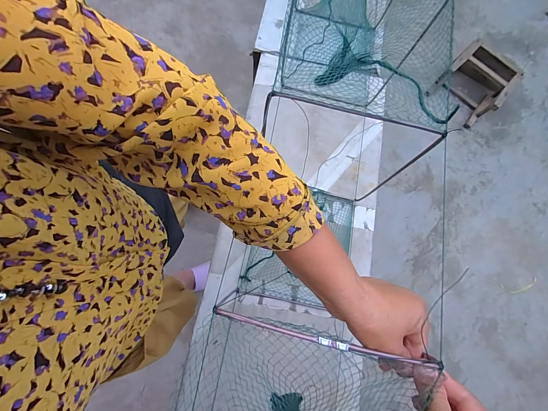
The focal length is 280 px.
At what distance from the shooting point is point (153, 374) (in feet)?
3.454

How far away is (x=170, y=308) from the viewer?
0.488 metres

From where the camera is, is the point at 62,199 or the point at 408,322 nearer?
the point at 62,199

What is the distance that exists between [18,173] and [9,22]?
85 millimetres

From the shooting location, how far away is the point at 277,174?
0.204 metres

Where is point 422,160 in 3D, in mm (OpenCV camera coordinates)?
(755, -230, 1422)

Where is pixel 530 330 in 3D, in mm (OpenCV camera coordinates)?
(1096, 537, 1196)

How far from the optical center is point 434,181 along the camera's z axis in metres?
1.358

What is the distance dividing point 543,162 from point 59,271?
6.616ft

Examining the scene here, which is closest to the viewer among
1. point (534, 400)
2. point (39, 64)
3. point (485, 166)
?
point (39, 64)

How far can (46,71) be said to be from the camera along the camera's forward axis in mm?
128

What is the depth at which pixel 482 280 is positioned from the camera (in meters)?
1.261

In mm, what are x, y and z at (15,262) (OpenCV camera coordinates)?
(-169, 37, 178)

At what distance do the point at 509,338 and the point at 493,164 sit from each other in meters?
0.837

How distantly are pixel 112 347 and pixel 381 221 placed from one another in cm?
124.1

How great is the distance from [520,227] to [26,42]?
181.4 centimetres

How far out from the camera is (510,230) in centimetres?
135.9

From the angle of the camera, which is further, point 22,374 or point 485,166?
point 485,166

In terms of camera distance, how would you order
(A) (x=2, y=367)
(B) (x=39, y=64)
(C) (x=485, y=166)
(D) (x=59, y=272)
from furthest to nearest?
(C) (x=485, y=166), (D) (x=59, y=272), (A) (x=2, y=367), (B) (x=39, y=64)

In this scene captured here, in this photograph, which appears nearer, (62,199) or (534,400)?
(62,199)

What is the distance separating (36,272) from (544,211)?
187.7cm

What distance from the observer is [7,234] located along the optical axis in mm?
157

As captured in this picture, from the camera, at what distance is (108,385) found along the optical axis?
104.7 cm
